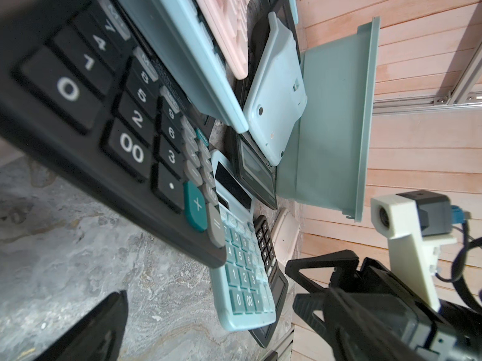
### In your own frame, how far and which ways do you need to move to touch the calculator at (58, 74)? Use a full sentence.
The arm brings its fingertips to the calculator at (58, 74) by translating the gripper 0.041m left, 0.087m up and 0.005m back.

